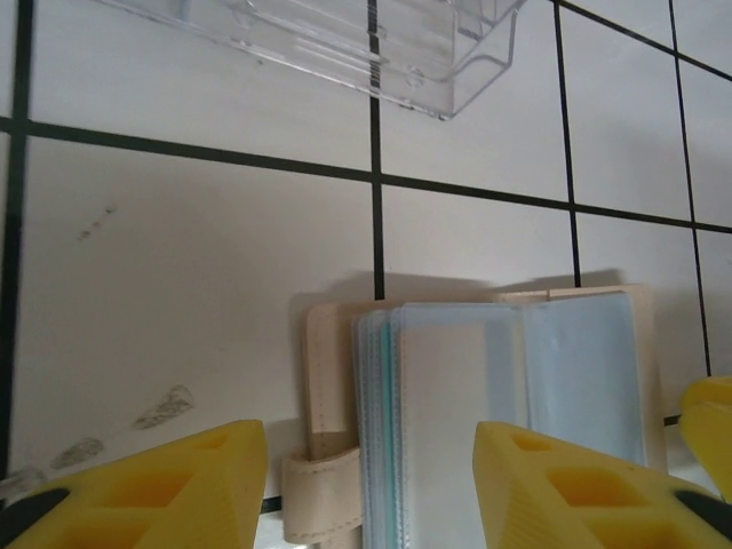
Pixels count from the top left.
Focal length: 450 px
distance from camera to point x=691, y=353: 23.2 centimetres
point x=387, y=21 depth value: 16.3 centimetres
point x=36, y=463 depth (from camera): 10.4 centimetres
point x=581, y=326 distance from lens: 18.1 centimetres
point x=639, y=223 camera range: 22.3 centimetres
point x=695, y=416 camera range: 17.4 centimetres
